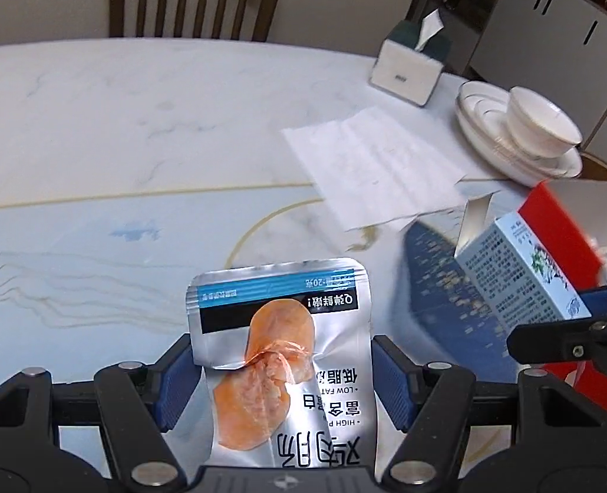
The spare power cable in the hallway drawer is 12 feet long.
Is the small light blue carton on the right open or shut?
Open, with a flap up
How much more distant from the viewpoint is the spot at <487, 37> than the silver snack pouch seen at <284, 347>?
2.156 m
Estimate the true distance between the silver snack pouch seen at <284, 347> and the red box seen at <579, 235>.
0.254 m
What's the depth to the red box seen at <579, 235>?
0.272 m
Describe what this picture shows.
A black gripper is positioned around a silver food pouch on a marble-patterned table, with a tissue, a tissue box, dishes and cartons nearby.
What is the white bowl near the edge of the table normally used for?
It is normally used for holding food such as rice or soup.
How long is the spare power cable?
12 feet
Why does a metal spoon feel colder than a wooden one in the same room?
Metal conducts heat away from your hand faster than wood does.
